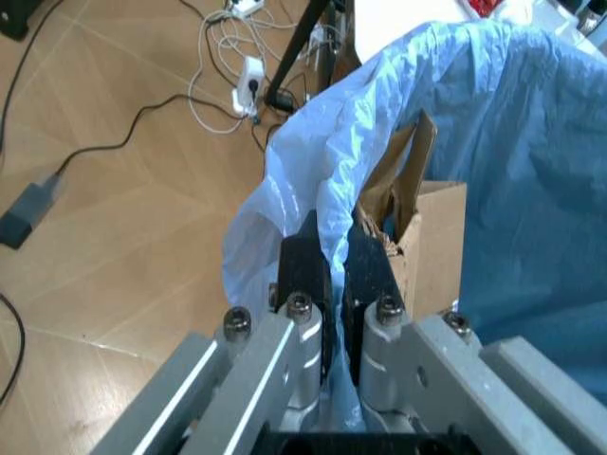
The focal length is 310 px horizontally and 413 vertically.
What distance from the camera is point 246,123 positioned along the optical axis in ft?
4.095

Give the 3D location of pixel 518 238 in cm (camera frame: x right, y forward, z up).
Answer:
(13.7, 19.3, -0.4)

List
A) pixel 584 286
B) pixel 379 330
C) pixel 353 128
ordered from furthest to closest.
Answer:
pixel 584 286 > pixel 353 128 > pixel 379 330

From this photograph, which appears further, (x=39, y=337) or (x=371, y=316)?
(x=39, y=337)

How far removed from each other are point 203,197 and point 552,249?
3.201 ft

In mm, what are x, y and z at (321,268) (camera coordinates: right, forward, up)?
(6, 99, -9)

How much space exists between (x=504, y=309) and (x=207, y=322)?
798 millimetres

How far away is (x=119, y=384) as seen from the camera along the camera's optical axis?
2.405 feet

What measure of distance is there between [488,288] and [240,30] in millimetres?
1516

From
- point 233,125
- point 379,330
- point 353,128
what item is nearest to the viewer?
point 379,330

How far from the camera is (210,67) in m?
1.282

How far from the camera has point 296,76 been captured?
1.505 m

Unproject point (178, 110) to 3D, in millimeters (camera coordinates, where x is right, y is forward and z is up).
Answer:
(-451, 1121, 328)

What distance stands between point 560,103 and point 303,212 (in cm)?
13.4

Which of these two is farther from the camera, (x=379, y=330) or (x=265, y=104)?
(x=265, y=104)

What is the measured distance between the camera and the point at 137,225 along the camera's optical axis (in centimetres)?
89.7

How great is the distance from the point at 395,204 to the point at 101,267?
879mm

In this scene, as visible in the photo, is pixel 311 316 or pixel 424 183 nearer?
pixel 311 316

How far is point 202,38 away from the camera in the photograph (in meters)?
1.327

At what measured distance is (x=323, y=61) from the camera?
151.1 centimetres

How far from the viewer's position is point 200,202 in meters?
1.017

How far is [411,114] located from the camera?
0.150m

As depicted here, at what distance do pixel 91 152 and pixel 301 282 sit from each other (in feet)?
3.462
